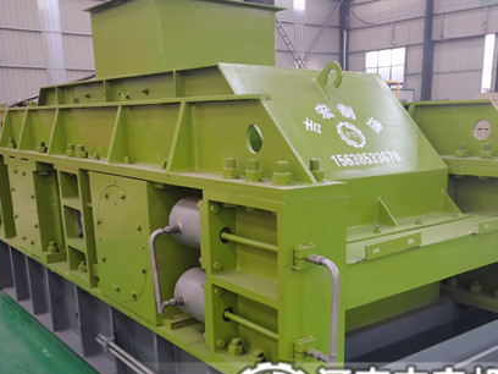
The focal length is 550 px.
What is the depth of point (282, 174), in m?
1.83
